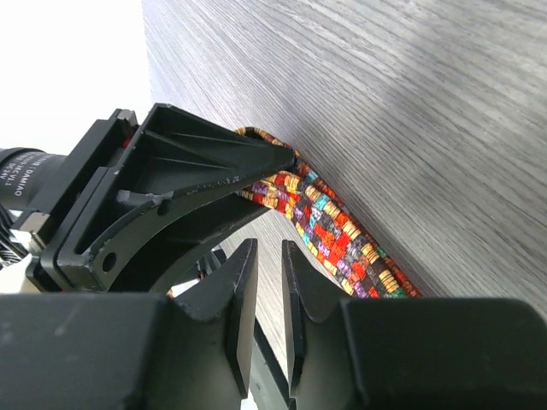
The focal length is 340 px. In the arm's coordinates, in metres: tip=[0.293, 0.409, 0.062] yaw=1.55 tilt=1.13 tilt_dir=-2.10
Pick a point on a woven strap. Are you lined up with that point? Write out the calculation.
Woven strap: pixel (333, 234)
Going straight down, the gripper lands at: (327, 229)
Gap right in the image ≈ 0.004 m
Gap up in the image ≈ -0.001 m
Image right, in the arm's axes = (cos(yaw), sin(yaw)) = (cos(1.55), sin(1.55)) = (0.021, 1.000)
Image up, in the arm's axes = (-sin(yaw), cos(yaw)) = (-1.000, 0.021)
Move = gap right × image right + gap up × image up = 0.004 × (0.021, 1.000) + (-0.001) × (-1.000, 0.021) = (0.001, 0.004) m
New position = tip + move = (0.293, 0.409) + (0.001, 0.004) = (0.294, 0.413) m
Length of the move = √(0.001² + 0.004²) = 0.004 m
Lined up (within 0.02 m)? 0.004 < 0.02, so yes
